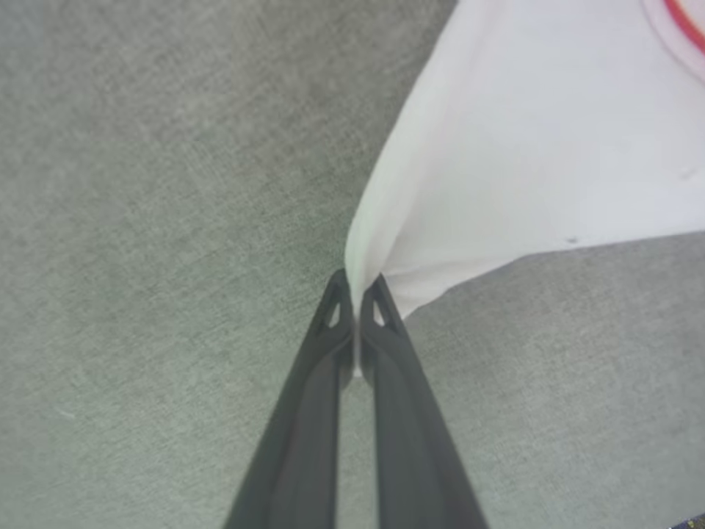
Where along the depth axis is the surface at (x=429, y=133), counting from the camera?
4 inches
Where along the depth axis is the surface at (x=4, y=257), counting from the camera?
5 inches
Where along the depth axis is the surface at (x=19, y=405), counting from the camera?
5 inches
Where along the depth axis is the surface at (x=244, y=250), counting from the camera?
4 inches
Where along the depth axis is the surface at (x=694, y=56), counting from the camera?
3 inches
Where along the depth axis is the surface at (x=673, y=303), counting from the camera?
4 inches
